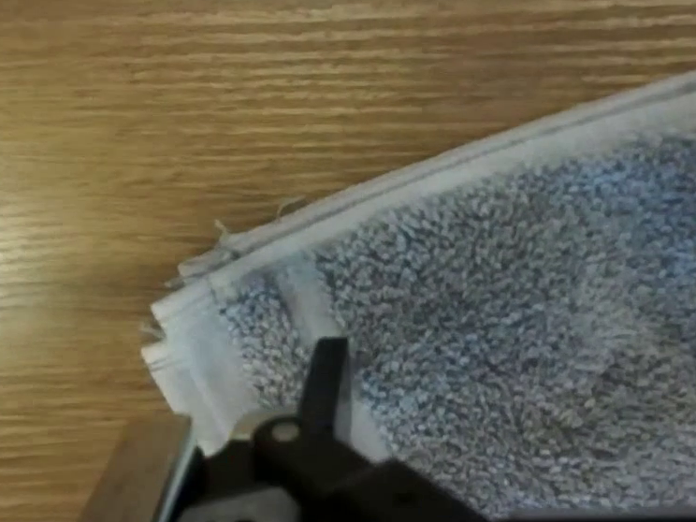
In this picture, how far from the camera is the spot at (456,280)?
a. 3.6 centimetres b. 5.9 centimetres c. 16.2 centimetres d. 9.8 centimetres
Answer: c
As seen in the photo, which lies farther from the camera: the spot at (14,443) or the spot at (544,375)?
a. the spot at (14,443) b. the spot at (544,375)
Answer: a
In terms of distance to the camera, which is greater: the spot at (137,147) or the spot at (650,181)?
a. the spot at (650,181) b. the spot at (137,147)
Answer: b
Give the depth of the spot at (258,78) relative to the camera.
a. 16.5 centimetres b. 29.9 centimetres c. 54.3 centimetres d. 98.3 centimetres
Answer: a
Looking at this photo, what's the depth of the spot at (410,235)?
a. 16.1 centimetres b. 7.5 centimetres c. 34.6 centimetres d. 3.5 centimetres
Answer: a
